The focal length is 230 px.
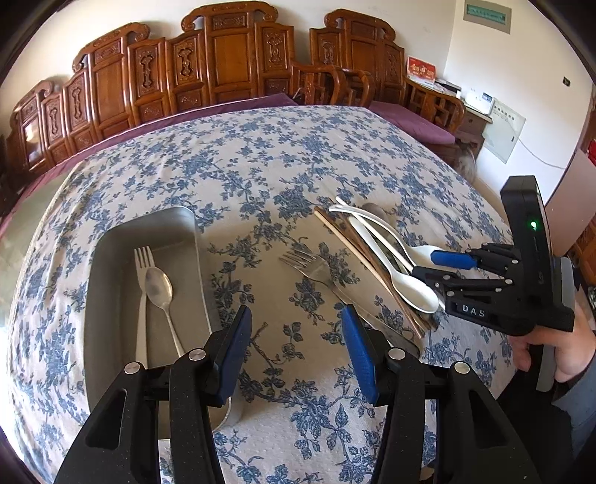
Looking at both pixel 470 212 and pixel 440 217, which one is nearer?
pixel 440 217

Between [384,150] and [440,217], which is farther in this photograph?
[384,150]

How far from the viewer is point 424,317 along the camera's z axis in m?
0.207

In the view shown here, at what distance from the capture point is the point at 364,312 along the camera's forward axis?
0.211m

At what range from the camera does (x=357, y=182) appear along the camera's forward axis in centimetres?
34.5

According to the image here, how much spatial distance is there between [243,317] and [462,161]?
1875 millimetres

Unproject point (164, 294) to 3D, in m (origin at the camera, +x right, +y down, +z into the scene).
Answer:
(-0.133, 0.041, 0.200)

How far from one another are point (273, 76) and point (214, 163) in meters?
1.018

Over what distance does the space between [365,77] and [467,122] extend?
3.144 feet

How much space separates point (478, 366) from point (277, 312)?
23.0 centimetres

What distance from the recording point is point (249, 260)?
242mm

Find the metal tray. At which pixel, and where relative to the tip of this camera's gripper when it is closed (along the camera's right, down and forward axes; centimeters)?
(112,298), offset (-19.7, 1.3, 5.1)

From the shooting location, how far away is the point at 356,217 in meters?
0.271

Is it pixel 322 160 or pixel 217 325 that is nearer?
pixel 217 325

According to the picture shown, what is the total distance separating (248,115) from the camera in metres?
0.535

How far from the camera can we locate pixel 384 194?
0.332 meters

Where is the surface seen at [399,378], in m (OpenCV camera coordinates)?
(0.033, 0.041, 0.062)

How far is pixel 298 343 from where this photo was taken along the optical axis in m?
0.190
